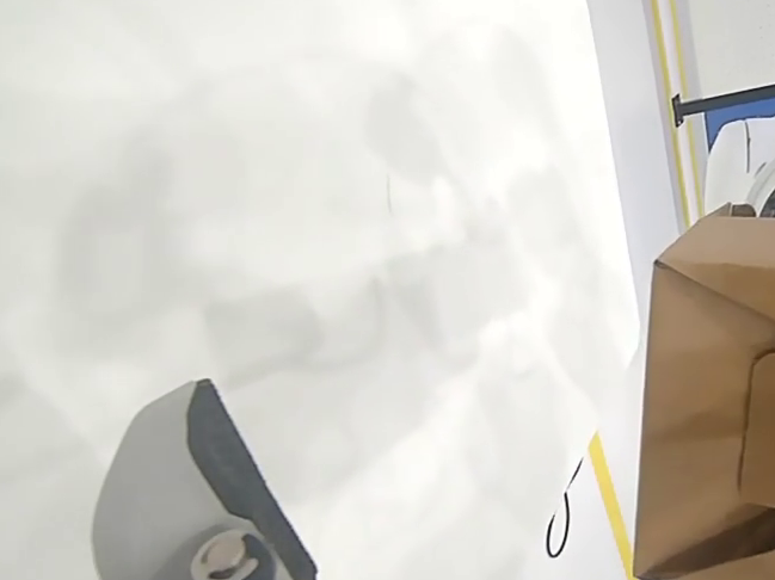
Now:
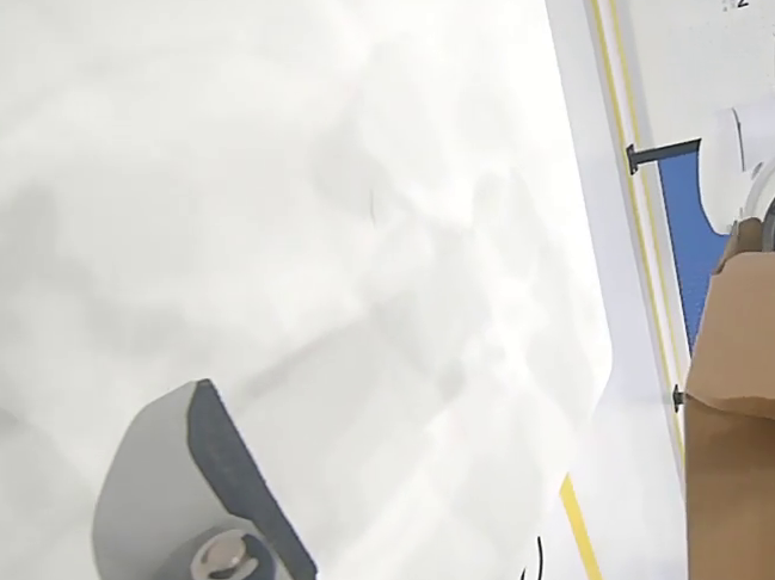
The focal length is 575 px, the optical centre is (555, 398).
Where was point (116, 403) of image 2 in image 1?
[135, 380]
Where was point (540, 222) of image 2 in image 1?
[567, 186]
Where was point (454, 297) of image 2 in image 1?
[474, 267]
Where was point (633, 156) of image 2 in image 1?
[679, 108]
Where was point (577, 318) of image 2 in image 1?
[604, 284]
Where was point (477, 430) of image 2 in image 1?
[495, 399]
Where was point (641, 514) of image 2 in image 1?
hidden
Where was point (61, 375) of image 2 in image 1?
[82, 354]
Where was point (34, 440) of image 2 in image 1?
[58, 416]
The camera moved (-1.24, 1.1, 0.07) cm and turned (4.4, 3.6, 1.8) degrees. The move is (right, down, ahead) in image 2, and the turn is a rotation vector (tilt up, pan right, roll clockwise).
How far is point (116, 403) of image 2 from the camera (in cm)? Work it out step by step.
Match in image 1: (135, 380)
Lens distortion: too large to triangulate
Estimated depth ≈ 17.8 cm
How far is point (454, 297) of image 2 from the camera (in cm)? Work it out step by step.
Match in image 1: (474, 267)
Lens distortion: small
Corrected for the turn = (474, 267) rotated by (-4.4, -3.6, -1.8) degrees = (435, 315)
Disparity in x = 435 − 454 = -19 px
Pixels from centre = 435 − 555 = -120 px
Depth = (focal length × move right − pixels from centre × move ahead) ÷ disparity = (575 × (-1.24) − (-120) × 0.07) ÷ (-19) = (-713 − (-8.4)) ÷ (-19) = -704.6 ÷ (-19) = 37.1 cm
